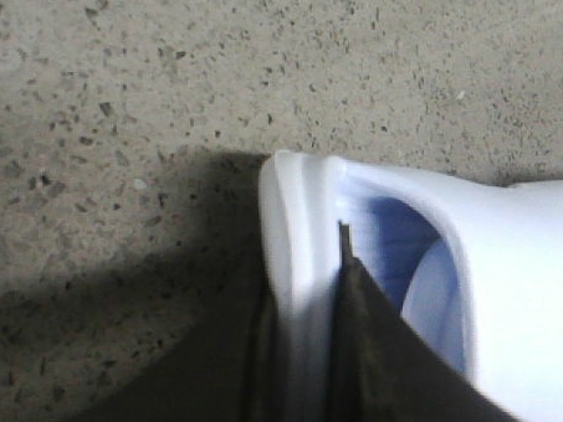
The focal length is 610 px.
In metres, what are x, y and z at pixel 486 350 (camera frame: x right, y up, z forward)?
(0.047, -0.032, 0.141)

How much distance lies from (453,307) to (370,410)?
0.088 m

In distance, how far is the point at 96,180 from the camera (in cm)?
13.1

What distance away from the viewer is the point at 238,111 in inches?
6.27

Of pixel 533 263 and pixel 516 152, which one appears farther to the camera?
pixel 516 152

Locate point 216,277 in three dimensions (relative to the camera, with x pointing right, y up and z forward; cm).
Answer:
(-1.5, -1.6, 14.7)

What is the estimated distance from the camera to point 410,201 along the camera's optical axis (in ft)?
0.491

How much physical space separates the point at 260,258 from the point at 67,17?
6.7 centimetres

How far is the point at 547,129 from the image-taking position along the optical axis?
0.279m

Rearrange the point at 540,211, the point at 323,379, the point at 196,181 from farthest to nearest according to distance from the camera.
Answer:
the point at 540,211 > the point at 196,181 > the point at 323,379

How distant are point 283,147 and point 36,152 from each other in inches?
2.60

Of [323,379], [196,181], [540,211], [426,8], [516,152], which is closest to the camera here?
[323,379]

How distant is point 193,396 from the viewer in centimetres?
7.1

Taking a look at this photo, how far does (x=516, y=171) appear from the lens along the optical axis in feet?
0.830

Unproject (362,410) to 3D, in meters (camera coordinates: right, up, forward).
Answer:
(0.010, -0.024, 0.075)

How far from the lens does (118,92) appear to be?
0.138m

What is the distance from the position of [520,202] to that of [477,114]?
7.9cm

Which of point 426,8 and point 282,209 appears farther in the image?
point 426,8

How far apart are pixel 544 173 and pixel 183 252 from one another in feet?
0.629

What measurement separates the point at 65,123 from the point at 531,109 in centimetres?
21.6

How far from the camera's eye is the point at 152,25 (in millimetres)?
146

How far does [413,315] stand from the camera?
0.165 m
